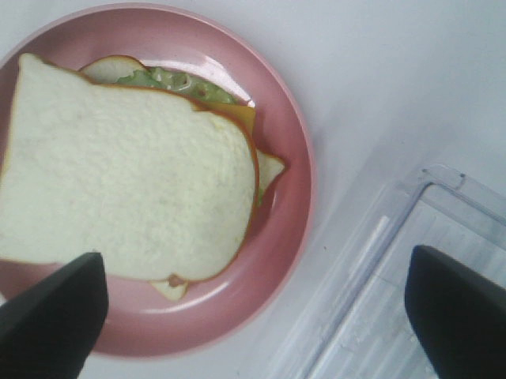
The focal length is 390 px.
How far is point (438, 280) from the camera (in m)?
0.099
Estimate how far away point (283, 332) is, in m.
0.261
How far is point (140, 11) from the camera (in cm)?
22.0
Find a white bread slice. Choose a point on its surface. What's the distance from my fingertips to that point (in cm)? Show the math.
Where the fingertips would meet: at (253, 278), depth ≈ 12.0 cm
White bread slice: at (143, 179), depth ≈ 20.7 cm
Forward = object depth - fingertip depth = 20.7 - 12.0 = 8.7 cm
Right of the fingertips ≈ -5.8 cm
Down from the fingertips ≈ -2.9 cm
Straight-line distance = sqrt(forward^2 + right^2 + down^2) = sqrt(8.7^2 + (-5.8)^2 + (-2.9)^2) = 10.9 cm
